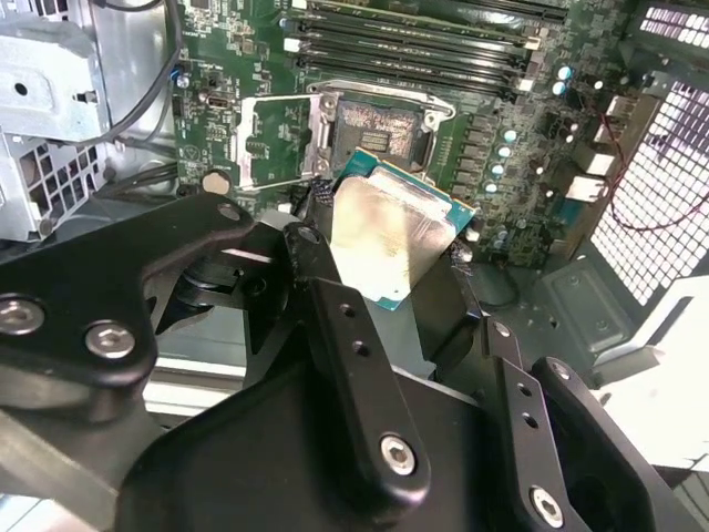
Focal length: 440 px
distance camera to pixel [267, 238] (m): 0.11
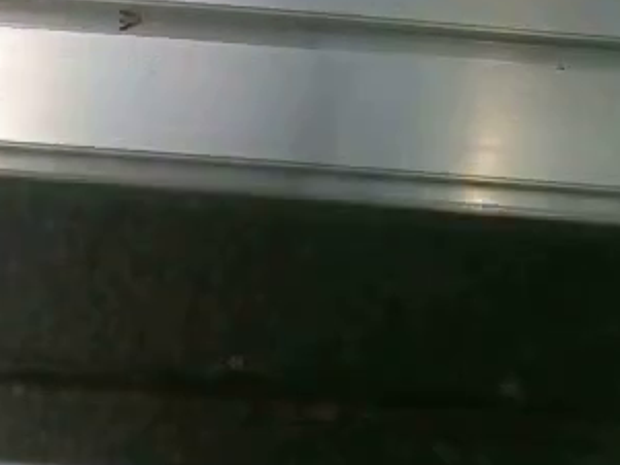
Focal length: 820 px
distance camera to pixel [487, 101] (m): 0.23
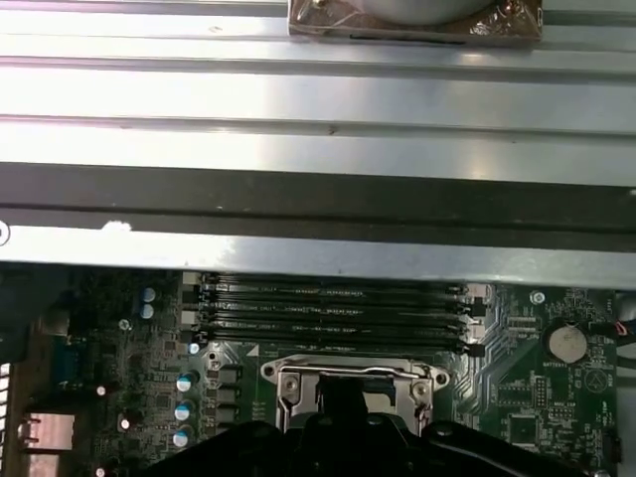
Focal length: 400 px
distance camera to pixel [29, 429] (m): 0.19
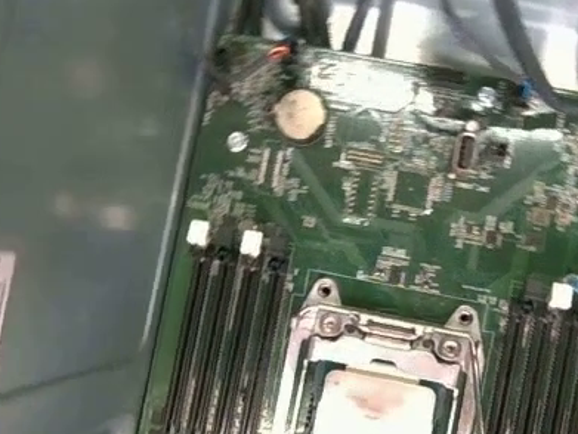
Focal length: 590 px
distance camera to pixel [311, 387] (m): 0.22
